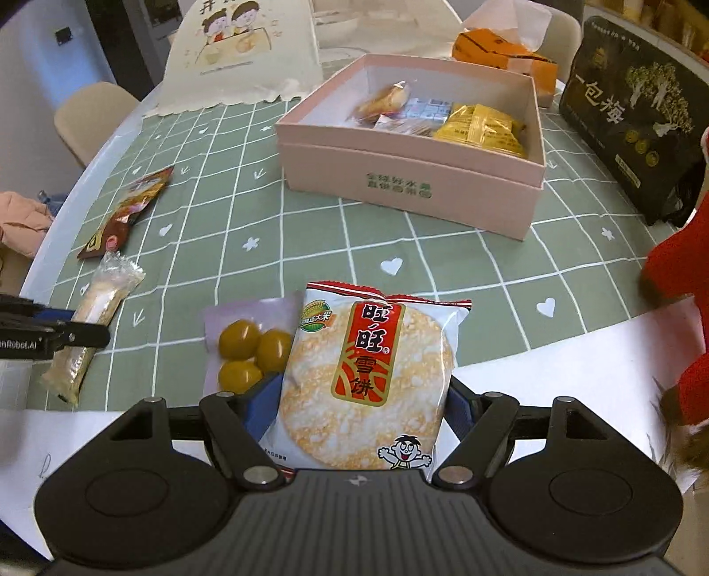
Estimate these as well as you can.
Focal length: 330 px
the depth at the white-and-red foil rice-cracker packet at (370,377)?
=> ~12.4cm
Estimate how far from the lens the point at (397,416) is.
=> ~11.6cm
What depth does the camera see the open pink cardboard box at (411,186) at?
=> ~22.2cm
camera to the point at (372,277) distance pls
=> ~21.4cm
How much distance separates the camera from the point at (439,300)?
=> ~19.9cm
